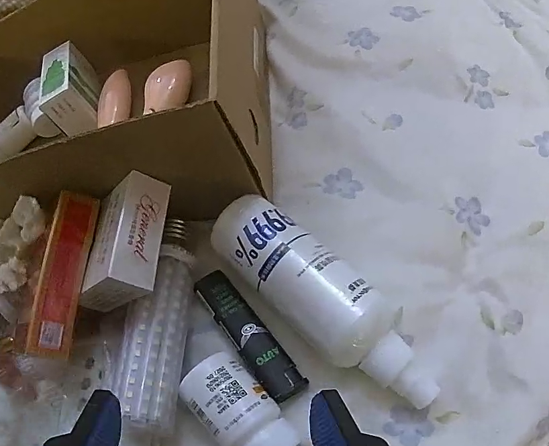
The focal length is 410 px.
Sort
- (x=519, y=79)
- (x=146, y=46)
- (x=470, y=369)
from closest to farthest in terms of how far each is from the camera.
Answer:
1. (x=470, y=369)
2. (x=519, y=79)
3. (x=146, y=46)

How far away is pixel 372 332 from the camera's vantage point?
0.166 m

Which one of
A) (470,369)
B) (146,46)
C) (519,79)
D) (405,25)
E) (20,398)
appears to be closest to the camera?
(470,369)

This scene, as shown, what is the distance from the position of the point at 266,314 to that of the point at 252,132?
9.1 centimetres

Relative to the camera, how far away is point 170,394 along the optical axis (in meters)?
0.167

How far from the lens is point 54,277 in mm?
175

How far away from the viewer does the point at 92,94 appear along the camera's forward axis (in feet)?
0.963

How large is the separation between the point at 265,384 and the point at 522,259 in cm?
14.7

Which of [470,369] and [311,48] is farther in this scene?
[311,48]

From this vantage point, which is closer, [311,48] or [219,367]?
[219,367]

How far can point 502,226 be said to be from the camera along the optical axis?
0.199m

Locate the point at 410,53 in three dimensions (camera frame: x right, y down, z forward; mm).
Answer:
(97, -120, 261)

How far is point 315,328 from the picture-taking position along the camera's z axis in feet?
0.567

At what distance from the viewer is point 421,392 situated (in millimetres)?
158

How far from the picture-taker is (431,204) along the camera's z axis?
0.215 metres

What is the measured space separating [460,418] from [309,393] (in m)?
0.073

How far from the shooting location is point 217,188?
8.15 inches

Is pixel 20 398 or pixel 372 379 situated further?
pixel 20 398

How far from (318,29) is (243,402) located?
259 millimetres

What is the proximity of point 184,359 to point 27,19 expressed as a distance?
30.0 centimetres

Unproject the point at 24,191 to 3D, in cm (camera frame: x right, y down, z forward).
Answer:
(-13.4, -2.2, 19.5)

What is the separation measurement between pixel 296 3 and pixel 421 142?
16.5cm

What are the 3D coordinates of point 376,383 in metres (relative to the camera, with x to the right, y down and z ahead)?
(0.049, 0.071, 0.175)
